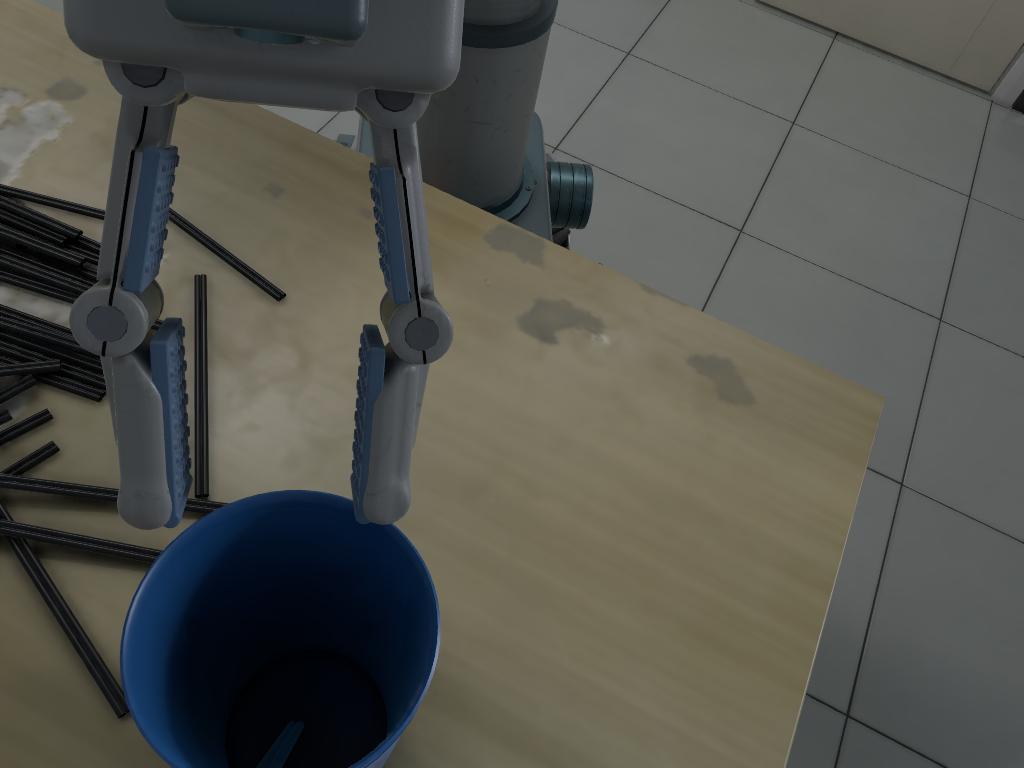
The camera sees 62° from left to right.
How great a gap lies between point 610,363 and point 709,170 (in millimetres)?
1402

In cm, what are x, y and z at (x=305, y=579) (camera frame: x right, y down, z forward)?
(-7.0, 6.7, 28.8)

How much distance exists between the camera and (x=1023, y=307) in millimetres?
1633

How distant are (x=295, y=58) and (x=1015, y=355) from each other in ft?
5.58

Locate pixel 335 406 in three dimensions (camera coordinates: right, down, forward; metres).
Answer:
(-0.084, 0.011, 0.404)

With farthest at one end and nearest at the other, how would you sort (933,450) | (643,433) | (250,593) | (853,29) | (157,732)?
1. (853,29)
2. (933,450)
3. (643,433)
4. (250,593)
5. (157,732)

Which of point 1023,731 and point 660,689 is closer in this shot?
point 660,689

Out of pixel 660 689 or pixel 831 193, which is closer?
pixel 660 689

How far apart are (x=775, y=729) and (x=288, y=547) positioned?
0.21 metres

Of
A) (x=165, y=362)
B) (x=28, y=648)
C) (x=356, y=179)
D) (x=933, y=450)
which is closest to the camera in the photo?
(x=165, y=362)

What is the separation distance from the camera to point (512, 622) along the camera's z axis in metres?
0.36

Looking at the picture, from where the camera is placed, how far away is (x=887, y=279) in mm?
1623

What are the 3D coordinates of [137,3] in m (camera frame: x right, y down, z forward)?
(-0.066, -0.067, 0.148)

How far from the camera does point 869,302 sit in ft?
5.18

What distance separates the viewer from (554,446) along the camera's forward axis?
0.41 metres

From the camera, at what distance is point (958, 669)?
3.884ft

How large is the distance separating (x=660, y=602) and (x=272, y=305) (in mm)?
240

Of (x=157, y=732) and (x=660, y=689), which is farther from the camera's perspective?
(x=660, y=689)

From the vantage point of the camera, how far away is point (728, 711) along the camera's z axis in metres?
0.35

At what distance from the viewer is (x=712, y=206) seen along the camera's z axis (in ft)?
5.48

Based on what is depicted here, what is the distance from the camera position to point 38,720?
1.014 ft

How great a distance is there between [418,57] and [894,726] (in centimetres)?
121.3

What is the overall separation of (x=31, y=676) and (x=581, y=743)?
21.1cm
